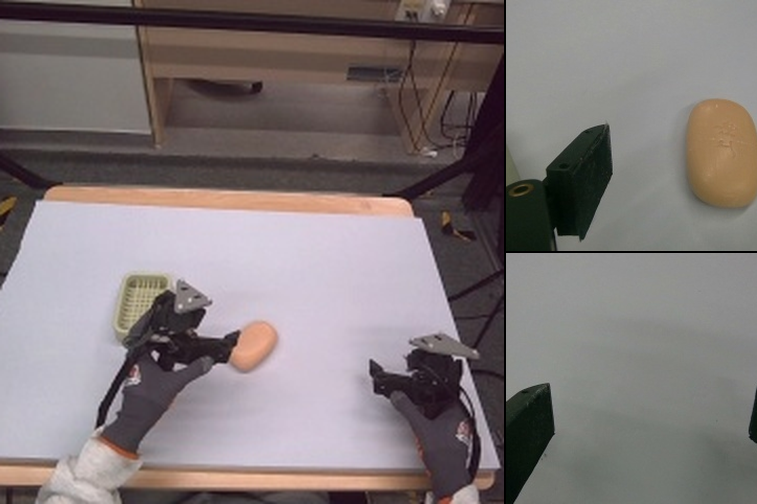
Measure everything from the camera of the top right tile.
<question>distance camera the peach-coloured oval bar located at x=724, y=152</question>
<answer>15.6 centimetres.</answer>
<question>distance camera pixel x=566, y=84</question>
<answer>23.2 centimetres.</answer>
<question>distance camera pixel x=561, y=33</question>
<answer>27.6 centimetres.</answer>
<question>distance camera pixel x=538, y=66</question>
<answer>24.7 centimetres.</answer>
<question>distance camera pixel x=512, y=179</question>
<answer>16.5 centimetres.</answer>
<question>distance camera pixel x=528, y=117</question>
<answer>21.2 centimetres.</answer>
